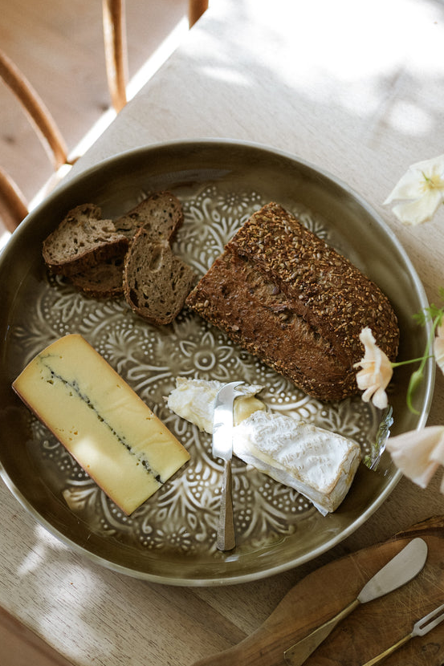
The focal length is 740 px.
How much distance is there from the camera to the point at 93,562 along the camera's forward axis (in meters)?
0.81

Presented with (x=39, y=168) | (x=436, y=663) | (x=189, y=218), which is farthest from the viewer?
(x=39, y=168)

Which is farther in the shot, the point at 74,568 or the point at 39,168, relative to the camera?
the point at 39,168

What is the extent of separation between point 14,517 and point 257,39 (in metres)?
0.66

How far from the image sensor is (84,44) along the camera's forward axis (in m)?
1.97

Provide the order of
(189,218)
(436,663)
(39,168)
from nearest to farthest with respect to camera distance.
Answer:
(436,663), (189,218), (39,168)

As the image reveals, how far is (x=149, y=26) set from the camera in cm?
198

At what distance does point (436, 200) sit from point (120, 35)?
0.77 meters

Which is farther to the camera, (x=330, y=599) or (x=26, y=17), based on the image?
(x=26, y=17)

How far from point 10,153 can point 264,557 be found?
4.63 ft

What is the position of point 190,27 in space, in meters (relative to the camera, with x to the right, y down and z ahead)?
(-0.04, -0.43, 1.02)

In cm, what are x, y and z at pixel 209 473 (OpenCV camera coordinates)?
(-1, 15, 83)

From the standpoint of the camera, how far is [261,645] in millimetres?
775

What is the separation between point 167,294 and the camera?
2.81ft

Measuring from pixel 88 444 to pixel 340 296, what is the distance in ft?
1.07

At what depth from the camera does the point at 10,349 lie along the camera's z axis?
884 millimetres

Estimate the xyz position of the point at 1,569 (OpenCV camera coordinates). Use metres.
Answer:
(-0.23, 0.25, 0.82)

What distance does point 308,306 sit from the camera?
85cm

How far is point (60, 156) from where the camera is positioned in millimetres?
1259

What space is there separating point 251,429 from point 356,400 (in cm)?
13

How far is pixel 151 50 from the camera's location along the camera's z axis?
1957mm

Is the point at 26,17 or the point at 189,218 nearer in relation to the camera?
the point at 189,218

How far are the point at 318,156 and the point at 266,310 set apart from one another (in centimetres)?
22
